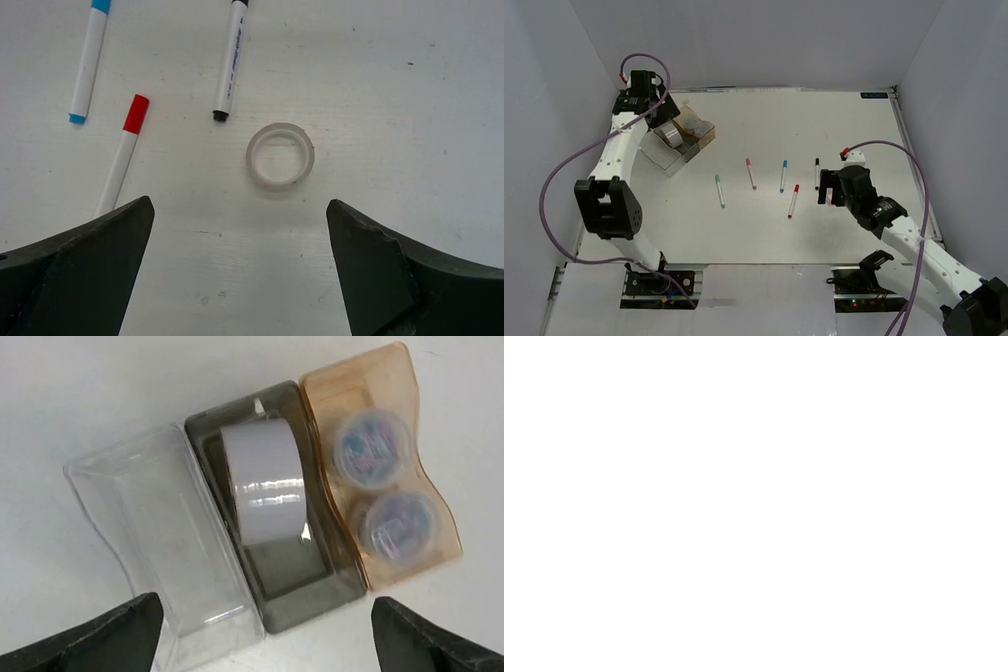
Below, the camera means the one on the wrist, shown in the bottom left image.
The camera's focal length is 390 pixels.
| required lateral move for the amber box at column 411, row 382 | Right. |
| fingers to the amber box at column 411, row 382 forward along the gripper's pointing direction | 188 mm. |
